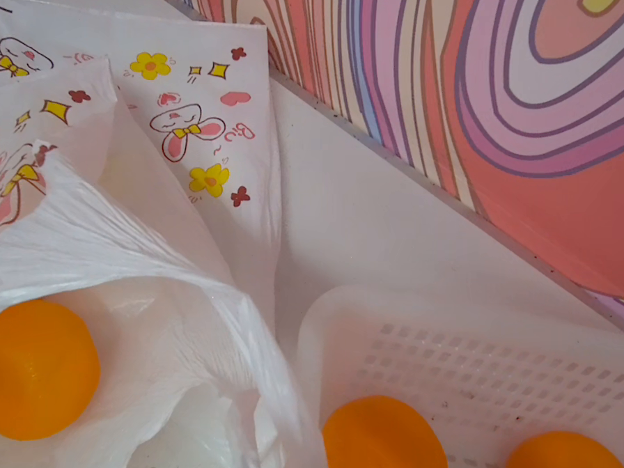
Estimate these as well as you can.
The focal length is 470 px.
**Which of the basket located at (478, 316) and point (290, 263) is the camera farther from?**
Point (290, 263)

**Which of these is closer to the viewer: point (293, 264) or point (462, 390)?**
Point (462, 390)

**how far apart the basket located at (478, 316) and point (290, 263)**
16.2 centimeters

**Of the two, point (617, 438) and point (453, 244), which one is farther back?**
Point (453, 244)

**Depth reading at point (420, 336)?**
29.4 centimeters

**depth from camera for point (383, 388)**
31.6 centimeters

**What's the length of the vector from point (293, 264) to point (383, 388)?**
12.9 centimeters

